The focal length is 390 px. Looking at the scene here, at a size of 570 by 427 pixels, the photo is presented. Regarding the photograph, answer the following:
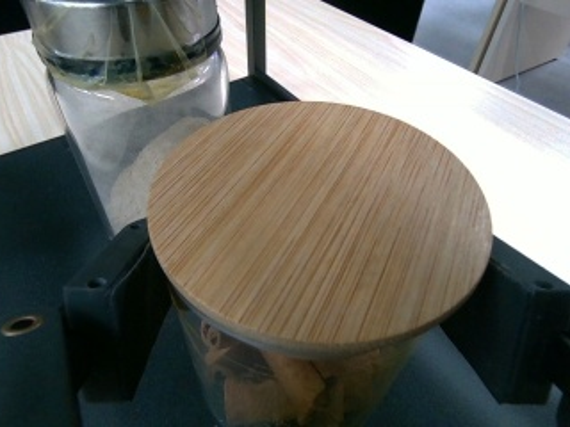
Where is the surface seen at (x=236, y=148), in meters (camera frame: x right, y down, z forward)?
(-0.012, -0.015, 0.091)

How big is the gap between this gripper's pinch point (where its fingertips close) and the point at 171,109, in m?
0.059

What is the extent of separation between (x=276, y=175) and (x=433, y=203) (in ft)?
0.107

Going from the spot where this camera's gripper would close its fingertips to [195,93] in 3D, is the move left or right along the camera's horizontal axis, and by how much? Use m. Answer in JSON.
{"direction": "left", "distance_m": 0.033}

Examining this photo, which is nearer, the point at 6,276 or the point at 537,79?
the point at 6,276

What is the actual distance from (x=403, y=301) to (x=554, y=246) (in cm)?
20.8

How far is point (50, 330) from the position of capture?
0.194 feet

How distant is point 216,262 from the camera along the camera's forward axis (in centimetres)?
6.7

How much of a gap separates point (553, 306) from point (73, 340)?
84 mm

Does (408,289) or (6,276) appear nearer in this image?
(408,289)

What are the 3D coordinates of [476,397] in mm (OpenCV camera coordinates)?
(81, 78, 167)

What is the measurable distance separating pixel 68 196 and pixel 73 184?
0.039 ft

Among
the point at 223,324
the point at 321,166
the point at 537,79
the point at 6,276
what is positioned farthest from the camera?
the point at 537,79

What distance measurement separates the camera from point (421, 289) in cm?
6.5

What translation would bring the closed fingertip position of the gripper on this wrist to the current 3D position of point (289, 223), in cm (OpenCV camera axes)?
(-0.2, -0.5, -3.8)

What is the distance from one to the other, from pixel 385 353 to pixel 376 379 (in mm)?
11

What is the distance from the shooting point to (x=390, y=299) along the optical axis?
2.51 inches

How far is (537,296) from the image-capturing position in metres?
0.069

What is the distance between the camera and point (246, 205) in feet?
0.254

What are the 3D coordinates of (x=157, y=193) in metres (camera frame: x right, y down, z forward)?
(-0.026, -0.004, 0.079)

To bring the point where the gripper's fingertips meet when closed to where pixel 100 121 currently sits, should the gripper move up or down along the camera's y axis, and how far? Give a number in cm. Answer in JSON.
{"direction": "up", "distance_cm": 3.7}

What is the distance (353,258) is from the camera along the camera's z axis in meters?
0.069

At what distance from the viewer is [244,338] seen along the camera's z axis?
62mm

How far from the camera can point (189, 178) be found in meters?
0.082

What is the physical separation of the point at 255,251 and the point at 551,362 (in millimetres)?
58

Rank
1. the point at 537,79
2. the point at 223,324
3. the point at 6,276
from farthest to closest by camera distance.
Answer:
the point at 537,79
the point at 6,276
the point at 223,324

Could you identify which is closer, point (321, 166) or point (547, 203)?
point (321, 166)
